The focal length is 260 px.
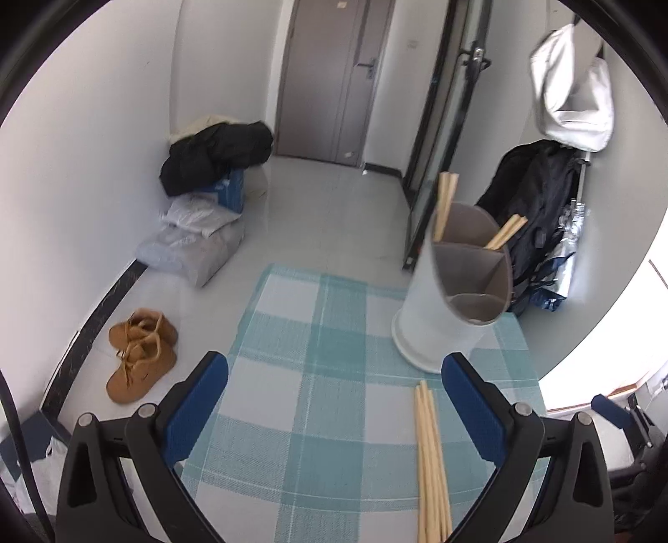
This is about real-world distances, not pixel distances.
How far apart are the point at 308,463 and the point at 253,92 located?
2161 millimetres

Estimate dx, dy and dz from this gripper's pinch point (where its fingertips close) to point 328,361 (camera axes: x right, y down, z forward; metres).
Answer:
(-0.005, 0.053, 0.155)

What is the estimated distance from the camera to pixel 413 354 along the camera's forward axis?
11.31 inches

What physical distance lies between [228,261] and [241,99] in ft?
4.116

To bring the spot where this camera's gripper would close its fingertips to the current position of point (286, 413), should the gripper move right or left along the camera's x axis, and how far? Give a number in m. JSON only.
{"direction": "left", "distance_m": 0.047}

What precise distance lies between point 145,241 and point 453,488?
1.176m

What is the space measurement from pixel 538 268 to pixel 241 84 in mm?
1895

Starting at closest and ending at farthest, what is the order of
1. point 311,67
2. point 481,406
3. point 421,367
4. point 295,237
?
point 481,406, point 421,367, point 295,237, point 311,67

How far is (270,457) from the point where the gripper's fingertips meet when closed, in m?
0.150

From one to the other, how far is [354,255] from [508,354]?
2.984 ft

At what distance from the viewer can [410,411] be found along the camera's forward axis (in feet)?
0.825

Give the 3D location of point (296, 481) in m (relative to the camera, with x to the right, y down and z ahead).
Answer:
(-0.034, 0.176, 0.180)

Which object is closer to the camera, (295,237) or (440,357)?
(440,357)

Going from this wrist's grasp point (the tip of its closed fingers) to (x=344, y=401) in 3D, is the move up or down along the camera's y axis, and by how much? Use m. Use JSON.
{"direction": "down", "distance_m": 0.088}

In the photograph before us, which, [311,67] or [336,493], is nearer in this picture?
[336,493]

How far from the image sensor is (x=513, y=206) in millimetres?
375

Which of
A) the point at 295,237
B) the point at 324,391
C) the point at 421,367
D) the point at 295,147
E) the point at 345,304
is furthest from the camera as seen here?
the point at 295,147

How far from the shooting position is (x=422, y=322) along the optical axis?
26.0 centimetres

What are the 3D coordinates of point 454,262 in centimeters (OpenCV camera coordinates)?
(12.9, -2.4, 25.3)

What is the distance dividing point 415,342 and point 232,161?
0.964 m

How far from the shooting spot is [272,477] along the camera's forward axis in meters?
0.178

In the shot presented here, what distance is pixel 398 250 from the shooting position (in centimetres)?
128.4

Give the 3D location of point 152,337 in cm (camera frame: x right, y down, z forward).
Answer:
(-51.0, 14.9, 58.3)

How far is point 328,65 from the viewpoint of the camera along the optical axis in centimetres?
161.7

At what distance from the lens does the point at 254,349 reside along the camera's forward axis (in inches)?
10.93

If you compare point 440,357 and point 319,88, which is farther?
point 319,88

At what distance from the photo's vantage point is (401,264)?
118.7cm
